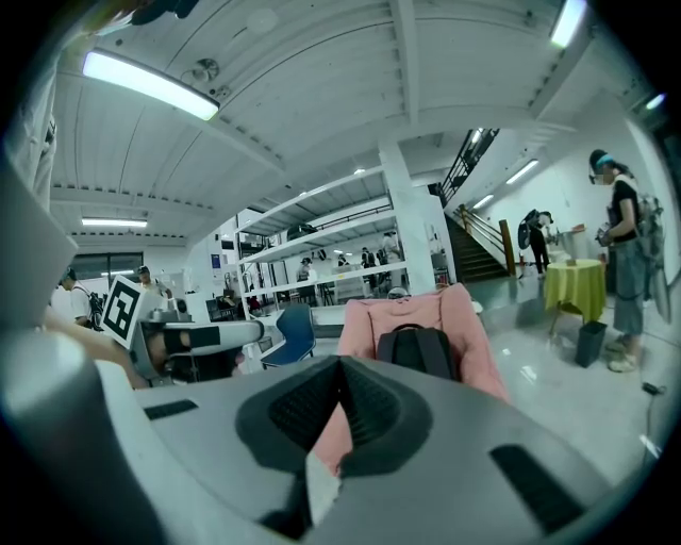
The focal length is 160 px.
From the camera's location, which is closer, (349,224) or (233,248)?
(349,224)

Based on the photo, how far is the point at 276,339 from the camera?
240.9cm

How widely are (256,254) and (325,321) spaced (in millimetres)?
1126

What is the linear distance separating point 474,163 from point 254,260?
19.737 ft

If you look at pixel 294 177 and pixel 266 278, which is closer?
pixel 294 177

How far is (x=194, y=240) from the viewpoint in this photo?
3.414 m

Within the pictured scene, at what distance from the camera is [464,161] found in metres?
3.642

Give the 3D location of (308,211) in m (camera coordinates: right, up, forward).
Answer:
(-0.416, 0.769, 1.846)

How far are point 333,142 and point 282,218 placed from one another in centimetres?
129.7

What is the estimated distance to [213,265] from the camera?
429.1cm

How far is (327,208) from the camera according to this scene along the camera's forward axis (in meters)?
1.883

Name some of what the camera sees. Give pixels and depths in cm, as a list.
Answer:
- chair (367,325): 82.6 cm
- backpack (420,350): 51.4 cm

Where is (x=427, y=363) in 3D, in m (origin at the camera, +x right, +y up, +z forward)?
(0.282, -0.296, 0.459)

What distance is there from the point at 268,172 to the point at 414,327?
2913 mm

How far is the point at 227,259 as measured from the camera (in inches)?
198.18

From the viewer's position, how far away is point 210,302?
3690 mm

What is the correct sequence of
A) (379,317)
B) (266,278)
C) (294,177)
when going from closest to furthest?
(379,317) < (294,177) < (266,278)

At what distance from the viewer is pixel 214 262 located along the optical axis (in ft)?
14.226
